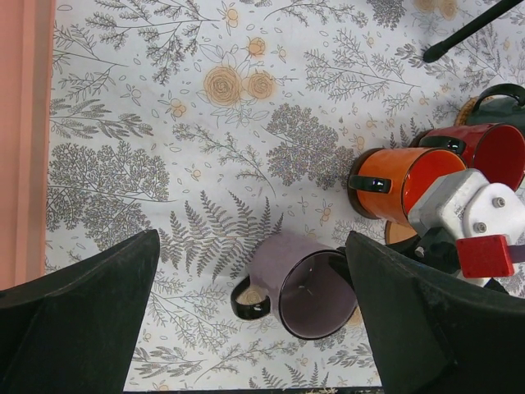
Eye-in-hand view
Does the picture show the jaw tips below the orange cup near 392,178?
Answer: yes
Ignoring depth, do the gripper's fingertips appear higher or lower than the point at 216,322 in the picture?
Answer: higher
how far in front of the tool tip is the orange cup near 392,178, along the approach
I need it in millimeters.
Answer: 141 millimeters
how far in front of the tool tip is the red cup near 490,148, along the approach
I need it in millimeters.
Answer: 215 millimeters
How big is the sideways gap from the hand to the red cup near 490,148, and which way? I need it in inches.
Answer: 11.2 inches right
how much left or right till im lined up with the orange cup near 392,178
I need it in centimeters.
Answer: 13.7 centimeters right
